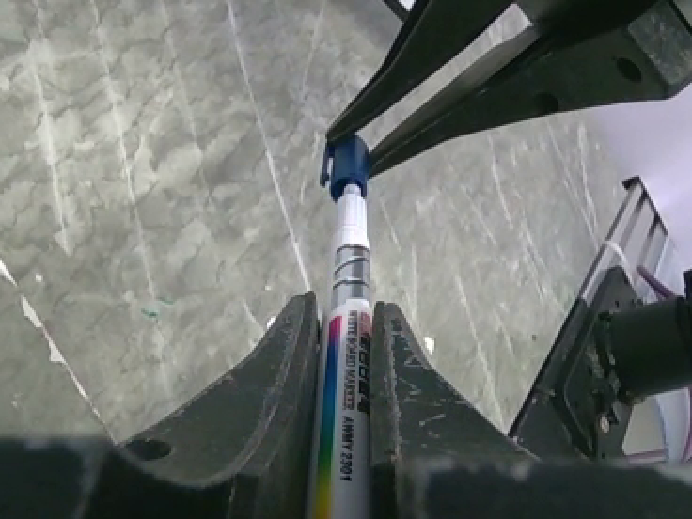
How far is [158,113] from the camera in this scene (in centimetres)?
28.8

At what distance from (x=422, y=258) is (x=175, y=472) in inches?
13.08

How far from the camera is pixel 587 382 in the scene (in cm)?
47.8

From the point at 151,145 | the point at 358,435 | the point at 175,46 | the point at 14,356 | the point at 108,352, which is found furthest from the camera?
the point at 175,46

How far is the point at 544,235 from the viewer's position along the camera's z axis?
0.527 meters

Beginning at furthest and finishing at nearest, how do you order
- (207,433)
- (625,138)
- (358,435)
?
(625,138)
(358,435)
(207,433)

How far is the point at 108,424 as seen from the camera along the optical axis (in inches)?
9.15

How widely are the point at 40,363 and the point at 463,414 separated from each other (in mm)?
169

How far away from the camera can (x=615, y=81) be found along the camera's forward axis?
0.565 feet

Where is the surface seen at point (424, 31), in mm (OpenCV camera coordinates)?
(22, -63, 199)

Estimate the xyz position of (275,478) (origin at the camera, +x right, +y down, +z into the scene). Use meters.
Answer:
(-0.007, 0.023, 0.080)

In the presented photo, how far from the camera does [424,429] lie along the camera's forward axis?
0.085 meters

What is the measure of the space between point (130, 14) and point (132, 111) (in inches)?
1.77

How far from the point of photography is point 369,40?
1.399 feet

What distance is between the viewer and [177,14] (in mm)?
313

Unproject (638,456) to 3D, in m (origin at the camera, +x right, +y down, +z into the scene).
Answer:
(0.211, 0.141, 0.524)

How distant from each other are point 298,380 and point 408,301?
10.78 inches

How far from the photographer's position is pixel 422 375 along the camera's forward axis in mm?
103

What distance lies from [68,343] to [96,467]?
20.6 centimetres

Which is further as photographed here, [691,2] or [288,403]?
[691,2]

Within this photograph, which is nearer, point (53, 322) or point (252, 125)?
point (53, 322)

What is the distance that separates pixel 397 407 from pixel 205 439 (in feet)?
0.080

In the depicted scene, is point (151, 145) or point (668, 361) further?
point (668, 361)
